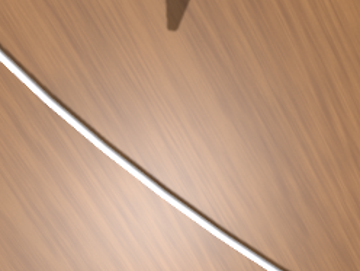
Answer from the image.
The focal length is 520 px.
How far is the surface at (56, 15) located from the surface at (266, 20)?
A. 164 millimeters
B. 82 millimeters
B
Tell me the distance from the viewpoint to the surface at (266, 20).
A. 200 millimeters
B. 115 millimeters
A
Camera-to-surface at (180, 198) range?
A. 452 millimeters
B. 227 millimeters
B
